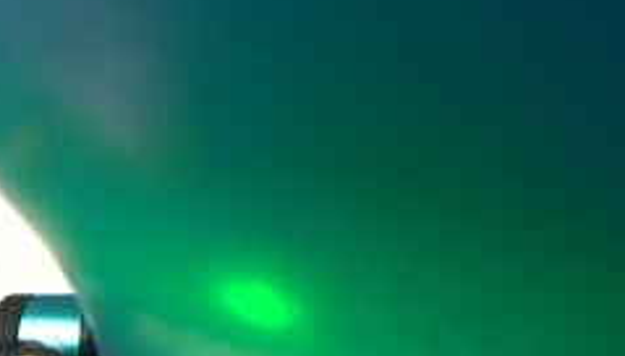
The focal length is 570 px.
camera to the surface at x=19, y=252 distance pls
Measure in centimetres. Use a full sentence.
The estimated depth of the surface at x=19, y=252 from the camera is 22.4 cm.
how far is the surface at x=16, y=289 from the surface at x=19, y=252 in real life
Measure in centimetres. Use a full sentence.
The distance separating the surface at x=19, y=252 and the surface at x=16, y=289 is roughly 2.0 cm.
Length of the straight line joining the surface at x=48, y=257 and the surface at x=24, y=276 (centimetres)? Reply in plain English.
Straight-line distance, the surface at x=48, y=257 to the surface at x=24, y=276: 1.2 cm.
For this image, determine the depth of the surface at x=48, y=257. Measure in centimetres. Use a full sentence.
In this image, the depth of the surface at x=48, y=257 is roughly 22.3 cm.
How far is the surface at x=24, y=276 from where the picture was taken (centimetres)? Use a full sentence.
Looking through the camera, the surface at x=24, y=276 is about 21.6 cm away.
